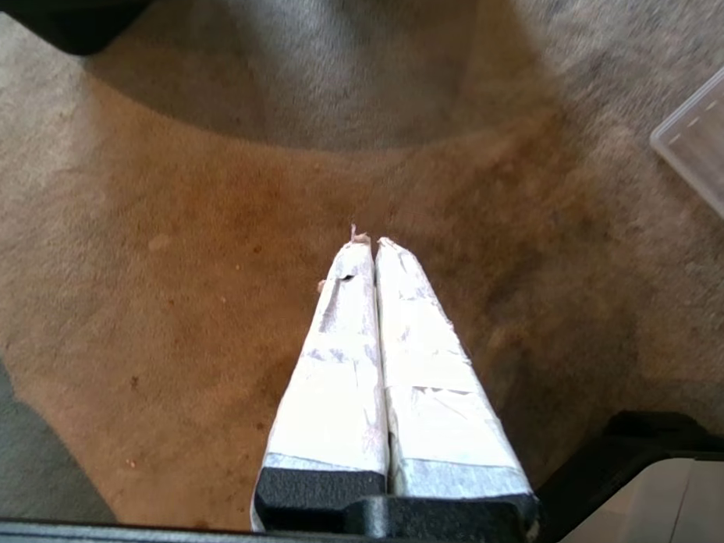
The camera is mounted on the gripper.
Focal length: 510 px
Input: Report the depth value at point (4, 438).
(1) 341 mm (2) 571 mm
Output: (2) 571 mm
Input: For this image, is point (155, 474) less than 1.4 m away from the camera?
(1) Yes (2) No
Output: (1) Yes
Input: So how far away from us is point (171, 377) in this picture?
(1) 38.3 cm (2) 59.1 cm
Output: (2) 59.1 cm
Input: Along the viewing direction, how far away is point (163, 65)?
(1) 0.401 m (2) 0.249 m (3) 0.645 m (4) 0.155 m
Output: (3) 0.645 m
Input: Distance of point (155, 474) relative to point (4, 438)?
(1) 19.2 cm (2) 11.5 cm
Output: (1) 19.2 cm
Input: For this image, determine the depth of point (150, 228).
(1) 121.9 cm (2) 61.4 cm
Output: (2) 61.4 cm
